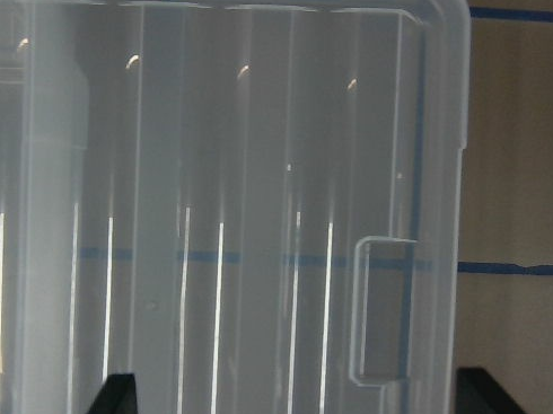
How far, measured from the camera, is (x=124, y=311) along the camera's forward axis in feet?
1.58

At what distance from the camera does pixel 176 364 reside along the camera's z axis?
1.598 ft

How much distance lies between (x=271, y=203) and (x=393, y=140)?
5.06 inches

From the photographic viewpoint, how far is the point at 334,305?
19.58 inches

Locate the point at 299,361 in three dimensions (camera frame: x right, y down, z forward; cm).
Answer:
(2.1, 14.5, 49.7)

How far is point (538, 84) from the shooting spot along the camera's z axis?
50.4 cm

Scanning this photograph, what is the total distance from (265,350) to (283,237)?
0.11 meters

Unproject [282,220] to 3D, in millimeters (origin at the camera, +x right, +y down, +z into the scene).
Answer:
(6, 13, 490)

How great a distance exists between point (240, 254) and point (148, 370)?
0.14 metres

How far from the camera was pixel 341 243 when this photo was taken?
49.5 centimetres

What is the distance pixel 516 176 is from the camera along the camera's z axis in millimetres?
506

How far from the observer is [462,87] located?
29.7 cm

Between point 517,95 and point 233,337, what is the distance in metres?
0.35

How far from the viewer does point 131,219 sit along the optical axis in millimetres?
477

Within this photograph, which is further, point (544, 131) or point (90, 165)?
point (544, 131)
